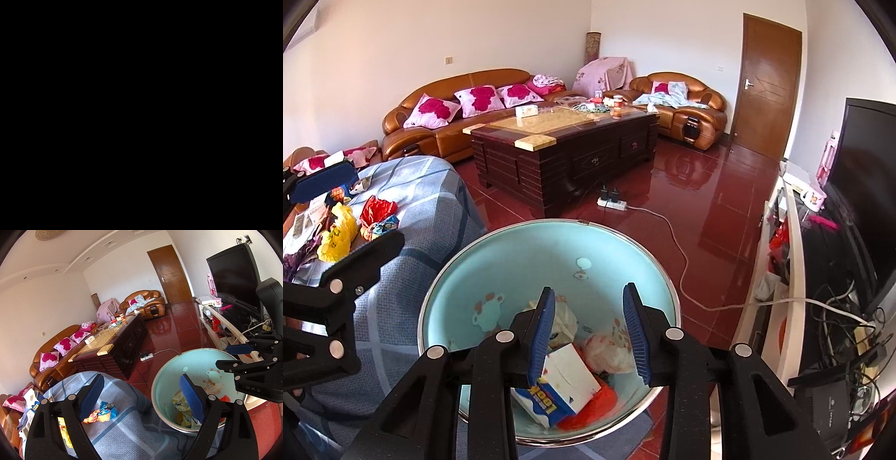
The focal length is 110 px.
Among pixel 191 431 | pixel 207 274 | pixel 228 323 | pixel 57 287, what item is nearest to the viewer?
pixel 191 431

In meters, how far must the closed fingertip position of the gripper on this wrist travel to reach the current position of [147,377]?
1.004

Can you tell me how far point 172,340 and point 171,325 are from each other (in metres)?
0.548

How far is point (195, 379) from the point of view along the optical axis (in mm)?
307

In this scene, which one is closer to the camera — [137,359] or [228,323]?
[228,323]

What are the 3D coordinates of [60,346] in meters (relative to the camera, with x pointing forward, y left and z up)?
(1.864, 1.729, 0.004)

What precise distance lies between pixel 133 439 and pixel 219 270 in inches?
48.69

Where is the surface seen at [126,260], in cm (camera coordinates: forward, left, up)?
(280.7, 52.5, 291.0)

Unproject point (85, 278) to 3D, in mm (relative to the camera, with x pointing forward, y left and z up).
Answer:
(3325, 2244, 2748)

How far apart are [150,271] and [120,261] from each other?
1118mm

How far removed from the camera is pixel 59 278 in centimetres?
227.6

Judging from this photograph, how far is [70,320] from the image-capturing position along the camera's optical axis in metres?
2.691

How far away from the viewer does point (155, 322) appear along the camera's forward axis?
8.165ft

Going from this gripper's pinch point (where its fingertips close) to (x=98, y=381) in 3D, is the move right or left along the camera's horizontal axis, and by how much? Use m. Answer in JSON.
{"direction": "left", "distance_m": 0.041}

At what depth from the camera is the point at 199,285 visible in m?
2.027

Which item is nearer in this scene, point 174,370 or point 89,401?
point 89,401

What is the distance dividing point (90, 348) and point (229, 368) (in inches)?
52.13

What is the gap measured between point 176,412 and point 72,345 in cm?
238.4

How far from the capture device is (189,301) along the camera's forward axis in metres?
3.116

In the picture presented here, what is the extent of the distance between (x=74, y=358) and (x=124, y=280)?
10.362 ft

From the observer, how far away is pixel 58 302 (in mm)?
2339

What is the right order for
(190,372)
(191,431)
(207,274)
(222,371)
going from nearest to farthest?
(191,431) → (222,371) → (190,372) → (207,274)

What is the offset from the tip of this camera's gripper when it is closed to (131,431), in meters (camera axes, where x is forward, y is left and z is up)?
(0.007, 0.016, -0.104)

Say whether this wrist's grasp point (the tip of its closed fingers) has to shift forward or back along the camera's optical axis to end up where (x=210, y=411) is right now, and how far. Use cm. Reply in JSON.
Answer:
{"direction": "back", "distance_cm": 7.7}

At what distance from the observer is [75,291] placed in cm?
293.8

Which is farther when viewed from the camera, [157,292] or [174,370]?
[157,292]

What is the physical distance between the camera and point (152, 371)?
1.148 metres
